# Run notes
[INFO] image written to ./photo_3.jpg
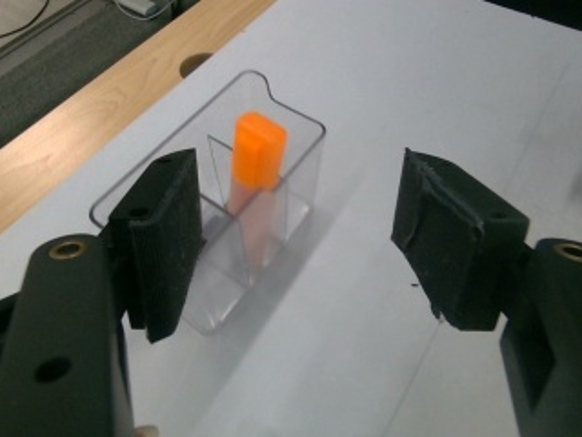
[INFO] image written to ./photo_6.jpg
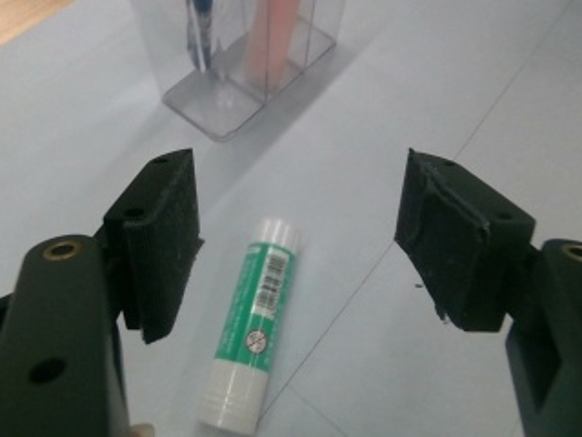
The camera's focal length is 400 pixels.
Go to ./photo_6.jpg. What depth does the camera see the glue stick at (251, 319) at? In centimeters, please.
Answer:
About 17.4 cm from the camera.
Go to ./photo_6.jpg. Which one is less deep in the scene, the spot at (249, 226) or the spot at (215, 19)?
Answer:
The spot at (215, 19) is closer to the camera.
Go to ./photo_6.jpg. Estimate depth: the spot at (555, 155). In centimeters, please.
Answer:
Its depth is about 25.9 cm.
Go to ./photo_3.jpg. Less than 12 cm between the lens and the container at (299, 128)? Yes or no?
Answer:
No
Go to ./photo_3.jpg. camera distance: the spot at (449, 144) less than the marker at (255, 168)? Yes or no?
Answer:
No
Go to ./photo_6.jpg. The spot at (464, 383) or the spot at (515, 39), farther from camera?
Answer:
My answer is the spot at (515, 39).
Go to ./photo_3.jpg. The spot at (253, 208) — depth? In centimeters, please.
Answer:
Estimated at 19.4 cm.
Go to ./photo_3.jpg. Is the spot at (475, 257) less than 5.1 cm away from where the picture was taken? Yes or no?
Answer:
No
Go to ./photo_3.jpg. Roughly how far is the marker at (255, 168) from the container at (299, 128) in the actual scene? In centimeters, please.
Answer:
Somewhere around 5.7 cm.
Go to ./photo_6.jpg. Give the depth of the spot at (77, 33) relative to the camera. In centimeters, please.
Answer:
It's roughly 28.3 cm from the lens.
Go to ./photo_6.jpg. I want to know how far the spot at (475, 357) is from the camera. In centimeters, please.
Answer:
That's 19.7 cm.
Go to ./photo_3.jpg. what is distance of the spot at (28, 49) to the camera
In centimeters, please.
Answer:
It's roughly 143.6 cm from the lens.
